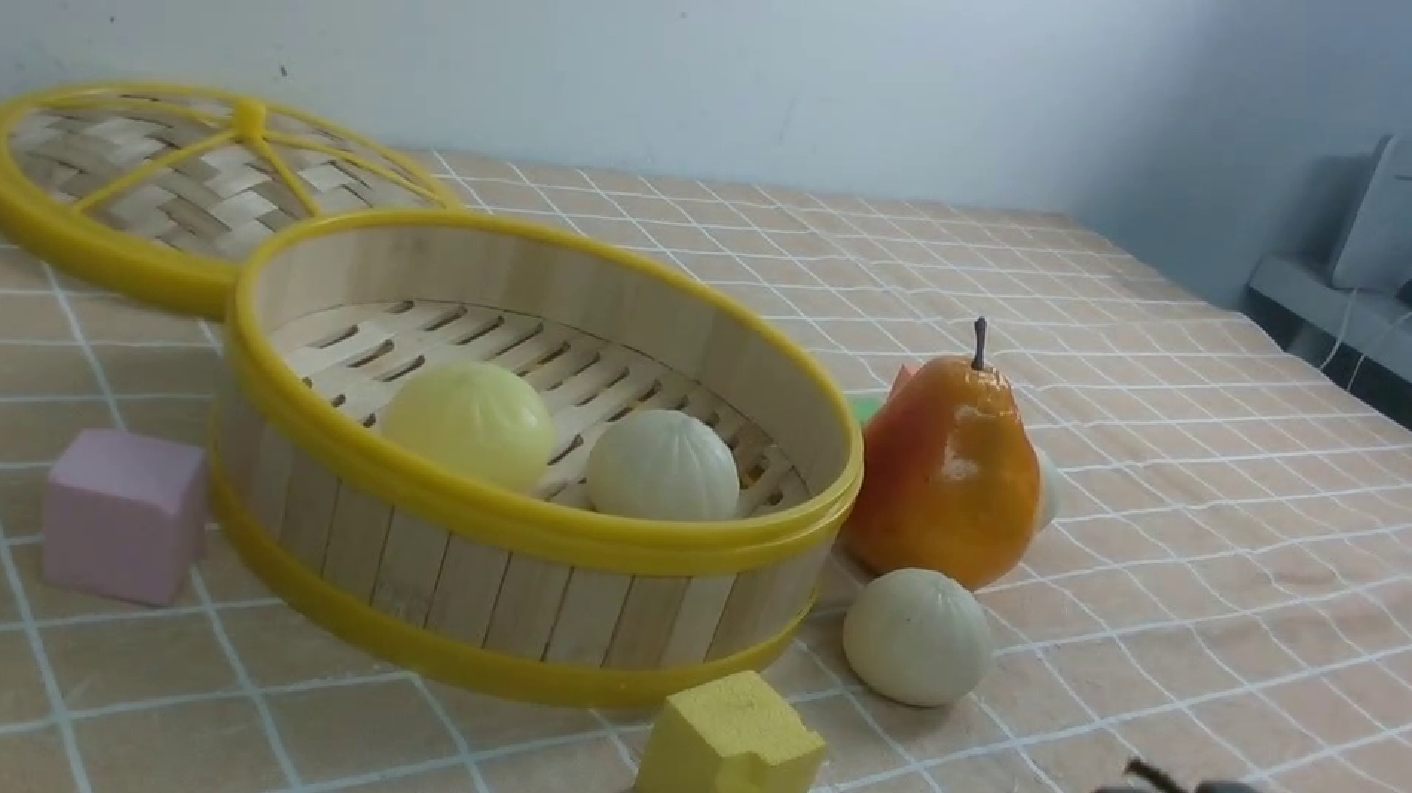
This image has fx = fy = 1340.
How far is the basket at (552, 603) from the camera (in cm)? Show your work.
True size ≈ 19.3 cm
Edges: (231, 368), (825, 560)
Apparent size = √((825 - 231)² + (560 - 368)²) = 624 px
Depth = focal length · true size / apparent size = 1340 · 19.3 / 624 = 41.4 cm
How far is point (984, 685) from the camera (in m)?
0.483
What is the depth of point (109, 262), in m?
0.527
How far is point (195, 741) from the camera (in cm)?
34.7
